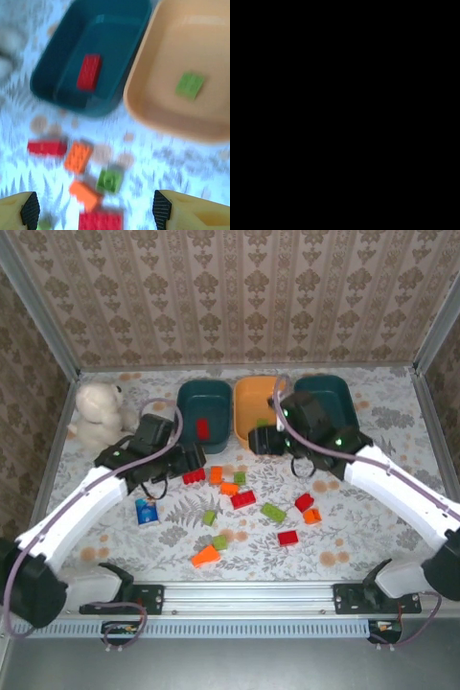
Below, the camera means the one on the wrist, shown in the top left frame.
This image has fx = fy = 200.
Give me the width of the green brick seen at (190, 85), please. Tell me briefly.
Answer: That'd be about 3.2 centimetres.
Depth of the green brick seen at (190, 85) from the viewer? Tell me briefly.
Answer: Maybe 30.4 centimetres.
